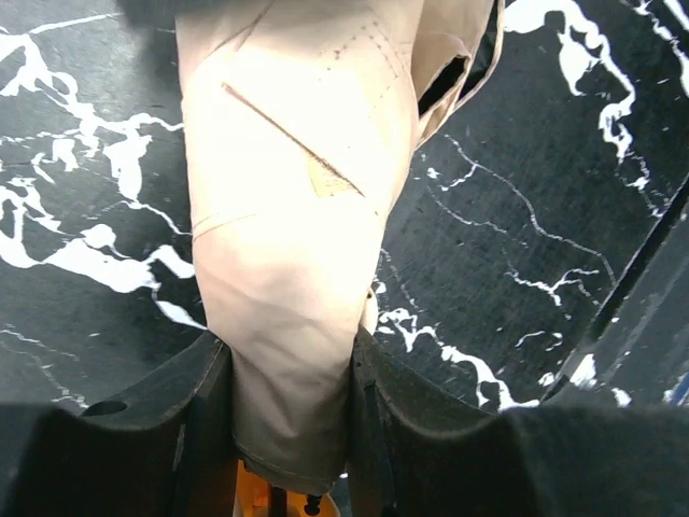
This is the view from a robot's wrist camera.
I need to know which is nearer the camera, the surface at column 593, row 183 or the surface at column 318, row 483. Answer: The surface at column 318, row 483.
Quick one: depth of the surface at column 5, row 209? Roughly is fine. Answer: It's about 12 cm away.
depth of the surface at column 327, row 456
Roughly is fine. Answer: Somewhere near 11 cm.
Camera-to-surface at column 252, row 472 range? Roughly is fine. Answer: Maybe 12 cm.
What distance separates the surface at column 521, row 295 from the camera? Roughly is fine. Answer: Estimated at 19 cm.
